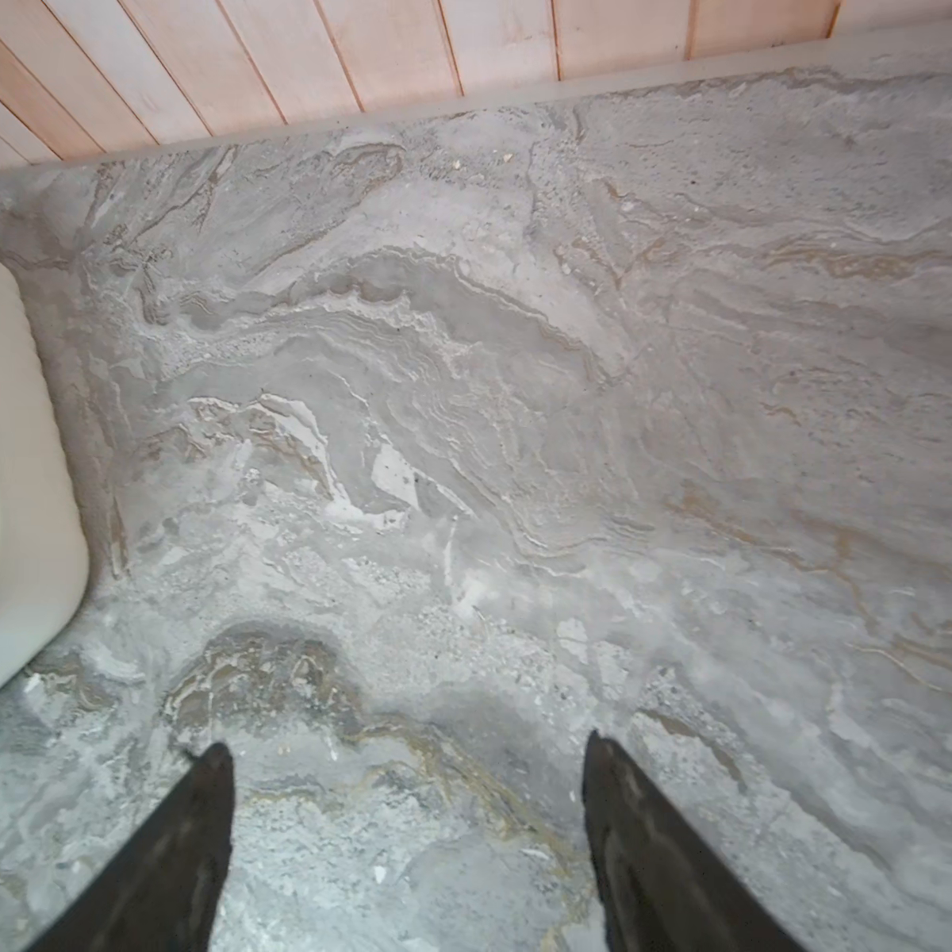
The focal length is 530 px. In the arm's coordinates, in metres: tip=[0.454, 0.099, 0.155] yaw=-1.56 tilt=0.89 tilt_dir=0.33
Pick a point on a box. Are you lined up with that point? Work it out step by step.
Box: at (32, 460)
Going straight down, the gripper lands at: (544, 725)
Gap right in the picture ~ -0.284 m
Gap up in the picture ~ 0.130 m
Picture right, in the arm's axes = (cos(yaw), sin(yaw)) = (cos(-1.56), sin(-1.56)) = (0.011, -1.000)
Picture up, in the arm's axes = (-sin(yaw), cos(yaw)) = (1.000, 0.011)
Move = gap right * picture right + gap up * picture up = -0.284 * (0.011, -1.000) + 0.130 * (1.000, 0.011) = (0.127, 0.285) m
Target = tip + move = (0.454, 0.099) + (0.127, 0.285) = (0.581, 0.384) m
Length of the move = sqrt(0.127**2 + 0.285**2) = 0.312 m
Lined up (within 0.02 m)? 0.312 >= 0.02, so no
